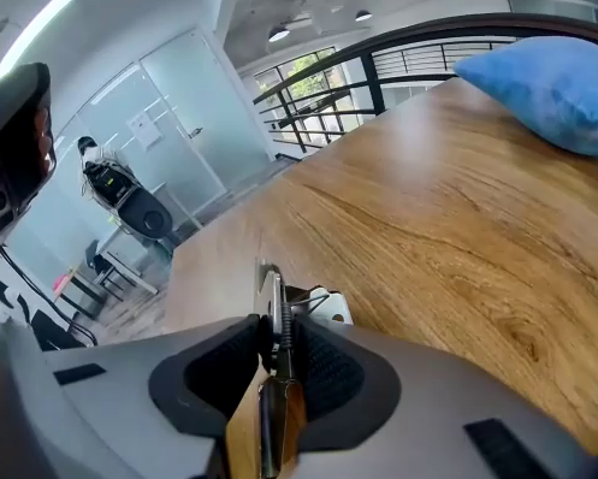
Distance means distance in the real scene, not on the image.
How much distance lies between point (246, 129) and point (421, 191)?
114.92 inches

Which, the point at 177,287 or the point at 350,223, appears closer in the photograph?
the point at 350,223

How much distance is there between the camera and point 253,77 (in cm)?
412.0

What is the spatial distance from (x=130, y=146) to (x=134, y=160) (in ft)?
0.70

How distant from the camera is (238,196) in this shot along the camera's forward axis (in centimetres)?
240.2

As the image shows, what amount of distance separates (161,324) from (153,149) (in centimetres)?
226.4

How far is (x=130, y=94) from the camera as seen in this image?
1365 millimetres

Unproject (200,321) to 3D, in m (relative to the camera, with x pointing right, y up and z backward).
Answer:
(-0.109, -0.096, -0.180)

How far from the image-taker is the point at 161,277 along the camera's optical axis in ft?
5.88

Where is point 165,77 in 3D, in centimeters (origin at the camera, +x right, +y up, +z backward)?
(-172.4, 216.0, -149.4)

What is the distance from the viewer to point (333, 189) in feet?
0.79

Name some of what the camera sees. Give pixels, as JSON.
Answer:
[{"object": "wooden table", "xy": [454, 243]}]

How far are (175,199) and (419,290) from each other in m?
2.32

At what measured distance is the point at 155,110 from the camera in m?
1.65

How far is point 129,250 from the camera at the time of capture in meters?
2.27

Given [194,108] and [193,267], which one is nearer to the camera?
[193,267]

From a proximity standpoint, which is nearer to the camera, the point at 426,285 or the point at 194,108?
the point at 426,285

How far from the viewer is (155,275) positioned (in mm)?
1878
